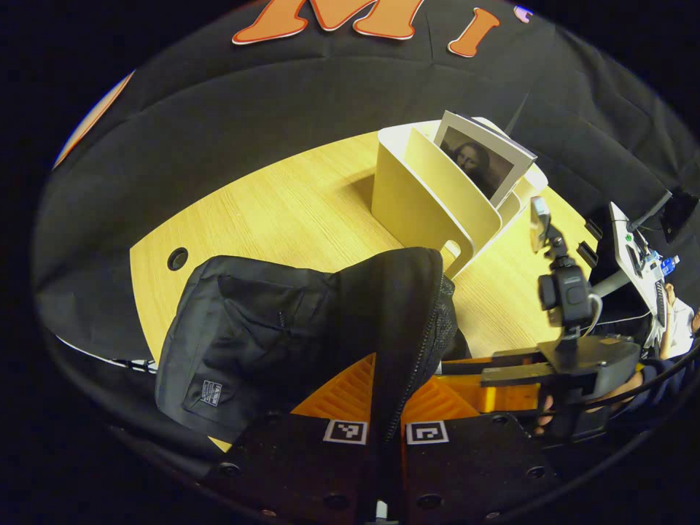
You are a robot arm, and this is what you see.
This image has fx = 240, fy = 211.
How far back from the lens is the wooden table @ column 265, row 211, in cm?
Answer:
It's roughly 46.2 cm from the lens.
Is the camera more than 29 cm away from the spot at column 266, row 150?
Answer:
yep
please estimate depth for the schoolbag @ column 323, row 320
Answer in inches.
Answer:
That's 11.3 in.
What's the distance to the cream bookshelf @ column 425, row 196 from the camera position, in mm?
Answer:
289 mm from the camera.
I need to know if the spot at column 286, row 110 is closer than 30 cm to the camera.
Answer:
nope
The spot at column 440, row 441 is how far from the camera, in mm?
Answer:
The camera is 52 mm from the spot at column 440, row 441.
